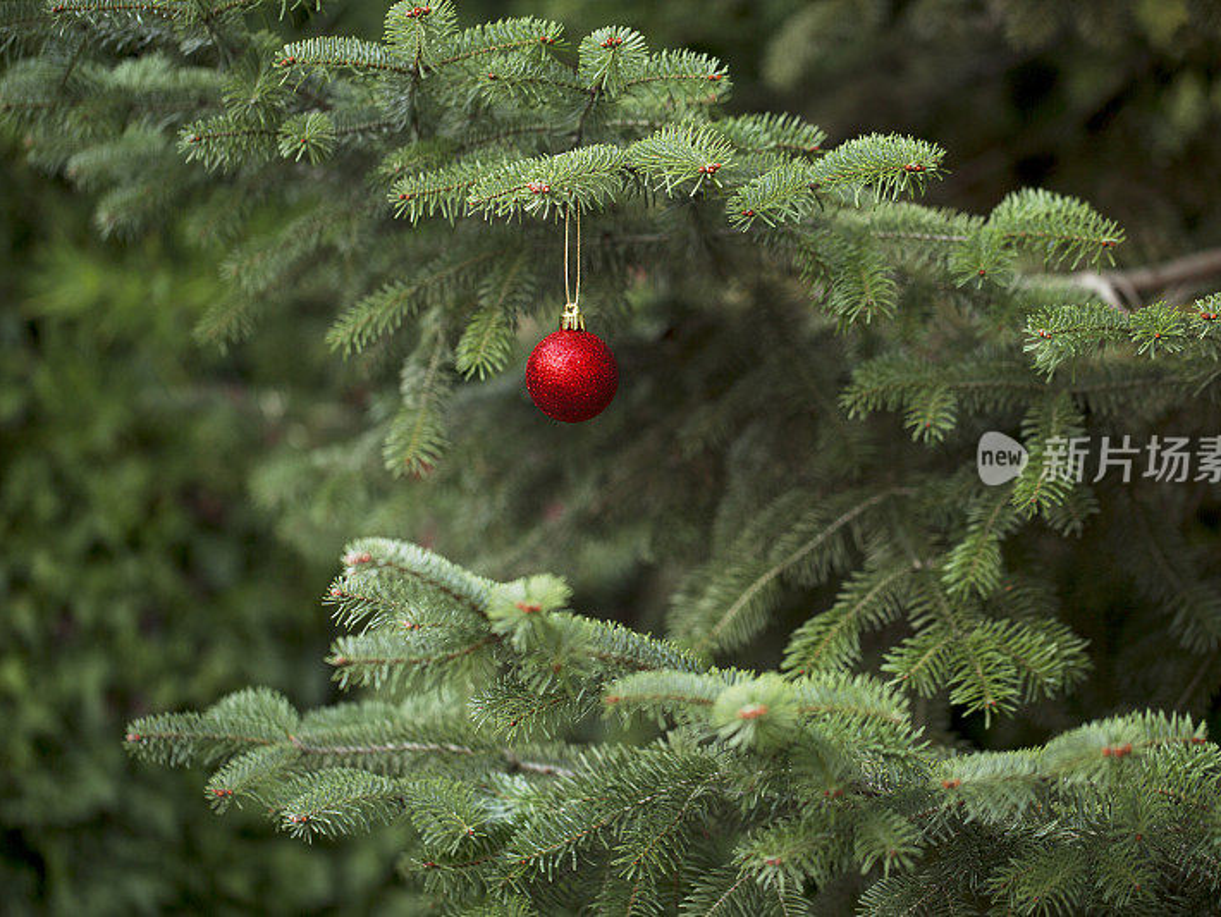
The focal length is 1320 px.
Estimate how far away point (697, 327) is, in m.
0.910
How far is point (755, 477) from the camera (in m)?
0.842
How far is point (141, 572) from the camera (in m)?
1.299
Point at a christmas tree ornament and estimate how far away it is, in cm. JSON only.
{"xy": [571, 360], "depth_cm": 63.1}
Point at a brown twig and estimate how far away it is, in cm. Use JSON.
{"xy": [1211, 265], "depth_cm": 96.3}
